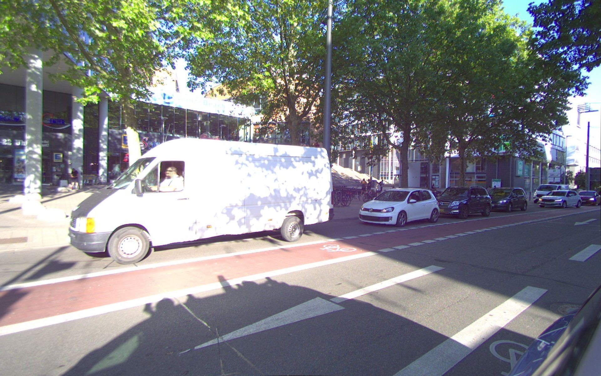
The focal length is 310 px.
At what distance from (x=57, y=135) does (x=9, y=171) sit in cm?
856

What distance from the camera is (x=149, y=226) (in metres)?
6.06

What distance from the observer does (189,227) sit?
660 centimetres

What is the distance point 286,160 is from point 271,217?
155 centimetres

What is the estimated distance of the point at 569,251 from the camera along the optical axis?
23.7ft

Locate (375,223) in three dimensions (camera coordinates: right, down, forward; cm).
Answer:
(310, 148, 1217)

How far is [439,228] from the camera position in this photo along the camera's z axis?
11132mm

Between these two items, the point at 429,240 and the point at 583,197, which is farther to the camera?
the point at 583,197

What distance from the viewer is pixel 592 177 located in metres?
51.7

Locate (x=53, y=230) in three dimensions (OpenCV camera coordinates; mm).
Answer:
(-6664, 1210, 8505)

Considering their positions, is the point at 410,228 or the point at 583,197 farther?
the point at 583,197

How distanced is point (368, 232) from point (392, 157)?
6533cm

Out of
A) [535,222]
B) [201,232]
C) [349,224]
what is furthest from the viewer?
[535,222]

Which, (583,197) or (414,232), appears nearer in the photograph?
(414,232)

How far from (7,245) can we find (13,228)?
187cm

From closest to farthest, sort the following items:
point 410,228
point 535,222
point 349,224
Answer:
point 410,228, point 349,224, point 535,222

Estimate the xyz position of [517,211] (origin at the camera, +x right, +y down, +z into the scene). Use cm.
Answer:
(1423, 165, 2000)

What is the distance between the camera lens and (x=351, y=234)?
963 centimetres

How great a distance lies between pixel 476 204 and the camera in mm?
15852

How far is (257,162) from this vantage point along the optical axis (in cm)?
775

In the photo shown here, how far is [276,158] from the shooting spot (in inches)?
321

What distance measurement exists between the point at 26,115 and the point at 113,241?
799 inches

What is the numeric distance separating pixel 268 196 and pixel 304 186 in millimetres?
1233
